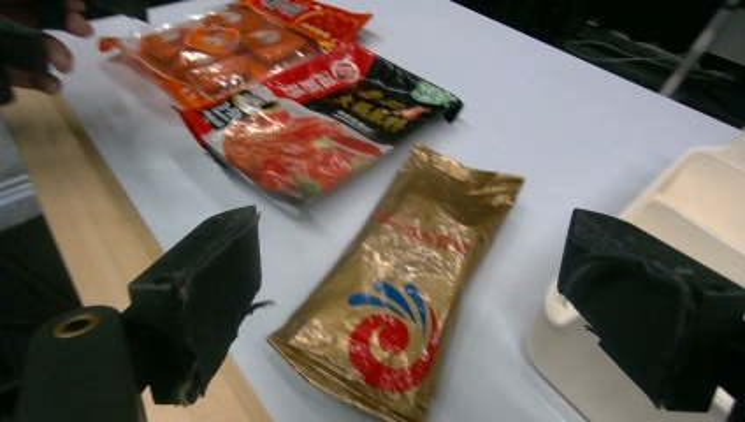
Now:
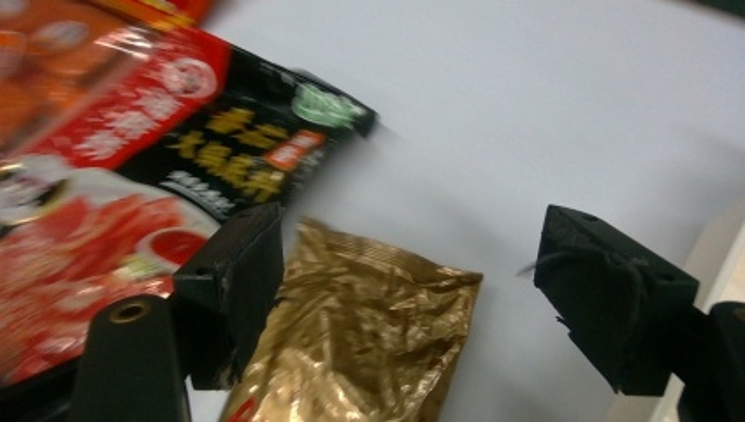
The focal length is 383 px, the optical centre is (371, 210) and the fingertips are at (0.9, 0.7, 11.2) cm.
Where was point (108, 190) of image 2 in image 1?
[298, 111]
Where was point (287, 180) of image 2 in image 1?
[408, 124]
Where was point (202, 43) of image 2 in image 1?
[357, 52]
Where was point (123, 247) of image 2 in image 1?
[312, 136]
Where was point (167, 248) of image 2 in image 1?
[339, 140]
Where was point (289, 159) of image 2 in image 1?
[410, 114]
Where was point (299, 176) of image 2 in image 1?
[416, 123]
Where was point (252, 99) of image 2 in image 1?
[383, 86]
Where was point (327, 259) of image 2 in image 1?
[428, 167]
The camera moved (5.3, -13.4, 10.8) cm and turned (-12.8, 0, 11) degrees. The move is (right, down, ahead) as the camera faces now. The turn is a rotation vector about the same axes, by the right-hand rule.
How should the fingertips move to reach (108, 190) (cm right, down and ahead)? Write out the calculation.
Match in image 1: (298, 111)
Lens distortion: small
Corrected for the turn = (298, 111) rotated by (12.8, 0, -11) degrees = (264, 31)
Shift in y = 31 − 190 = -159 px
Pixels from centre = 31 − 210 = -179 px
Depth = (focal length × move down − pixels from centre × move ahead) ÷ shift = (383 × (-13.4) − (-179) × 10.8) ÷ (-159) = (-5132.2 − (-1933.2)) ÷ (-159) = -3199 ÷ (-159) = 20.1 cm
Right of the camera ≈ -14.0 cm
Down from the camera ≈ -1.0 cm
From the fingertips = (right, down, depth) − fingertips = (-14.0, -1.0, 20.1) − (0.9, 0.7, 11.2) = (-14.9, -1.7, 8.9) cm
Between the fingers? no
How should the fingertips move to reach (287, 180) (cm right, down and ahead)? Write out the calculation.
Match in image 1: (408, 124)
Lens distortion: small
Corrected for the turn = (408, 124) rotated by (12.8, 0, -11) degrees = (384, 22)
Shift in y = 22 − 180 = -158 px
Pixels from centre = 22 − 210 = -188 px
Depth = (focal length × move down − pixels from centre × move ahead) ÷ shift = (383 × (-13.4) − (-188) × 10.8) ÷ (-158) = (-5132.2 − (-2030.4)) ÷ (-158) = -3101.8 ÷ (-158) = 19.6 cm
Right of the camera = (x − centre x) × depth ÷ focal length = (287 − 371) × 19.6 ÷ 383 = -4.3 cm
Down from the camera = (y − centre y) × depth ÷ focal length = (180 − 210) × 19.6 ÷ 383 = -1.5 cm
From the fingertips = (right, down, depth) − fingertips = (-4.3, -1.5, 19.6) − (0.9, 0.7, 11.2) = (-5.2, -2.2, 8.4) cm
Between the fingers? no
